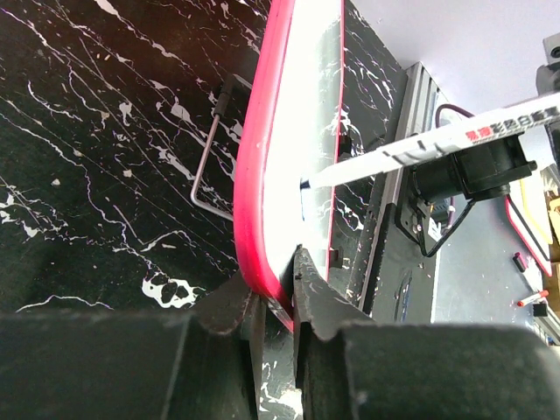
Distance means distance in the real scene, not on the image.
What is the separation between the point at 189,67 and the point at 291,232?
0.264 m

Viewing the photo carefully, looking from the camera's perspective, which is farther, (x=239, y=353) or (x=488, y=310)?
(x=488, y=310)

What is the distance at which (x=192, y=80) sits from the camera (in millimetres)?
326

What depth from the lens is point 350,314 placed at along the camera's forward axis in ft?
0.262

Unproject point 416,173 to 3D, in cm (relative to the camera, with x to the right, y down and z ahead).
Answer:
(20.7, -6.1, 52.3)

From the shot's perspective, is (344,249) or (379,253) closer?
(344,249)

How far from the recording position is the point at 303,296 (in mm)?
93

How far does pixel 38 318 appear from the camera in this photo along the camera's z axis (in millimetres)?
35

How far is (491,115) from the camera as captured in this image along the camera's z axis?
122 millimetres

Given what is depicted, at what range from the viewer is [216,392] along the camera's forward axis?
55mm

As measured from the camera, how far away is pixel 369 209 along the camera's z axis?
457 mm

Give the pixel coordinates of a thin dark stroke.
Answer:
(303, 215)

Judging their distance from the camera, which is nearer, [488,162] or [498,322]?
[488,162]

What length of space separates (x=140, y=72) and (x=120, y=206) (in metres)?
0.124

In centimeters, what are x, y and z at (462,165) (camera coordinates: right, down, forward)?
(23.9, -6.3, 44.8)

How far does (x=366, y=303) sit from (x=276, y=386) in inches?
6.34

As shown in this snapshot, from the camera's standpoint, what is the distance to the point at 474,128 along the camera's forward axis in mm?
123

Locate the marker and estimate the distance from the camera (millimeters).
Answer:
(420, 144), 129 millimeters

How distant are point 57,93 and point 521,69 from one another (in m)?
0.781
